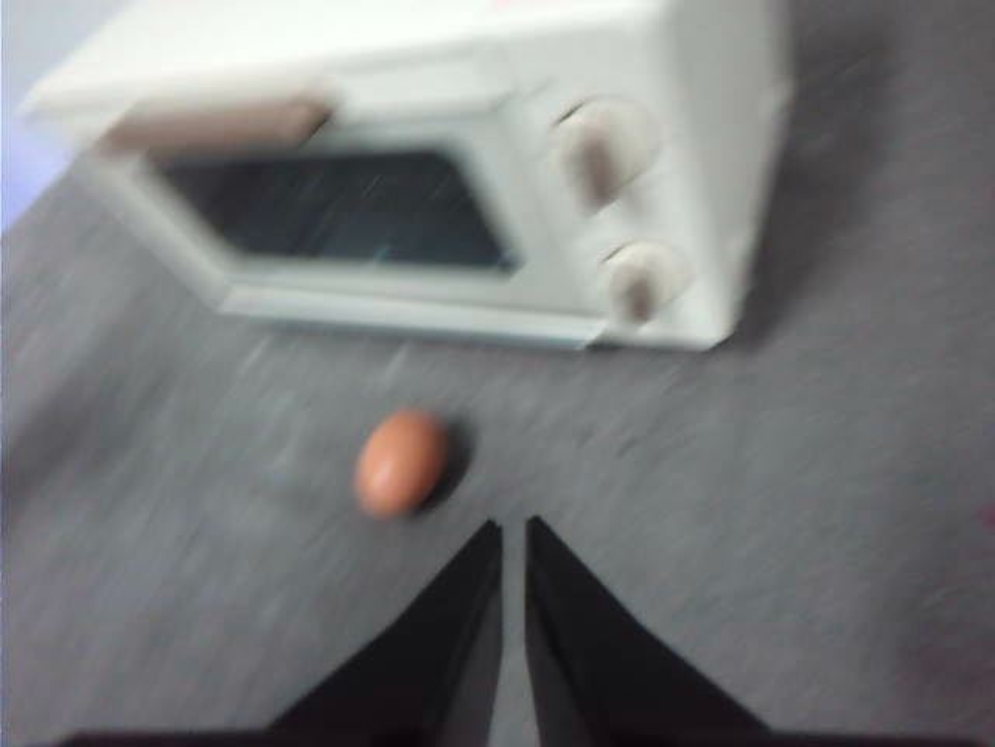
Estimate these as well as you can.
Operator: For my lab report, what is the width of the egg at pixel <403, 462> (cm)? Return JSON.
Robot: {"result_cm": 4}
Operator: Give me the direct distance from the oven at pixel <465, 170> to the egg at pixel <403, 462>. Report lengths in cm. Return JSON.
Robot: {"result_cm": 15}
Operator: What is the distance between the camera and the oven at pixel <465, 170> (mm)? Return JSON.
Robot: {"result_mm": 314}
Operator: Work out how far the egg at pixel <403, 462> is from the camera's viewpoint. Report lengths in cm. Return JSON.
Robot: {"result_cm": 36}
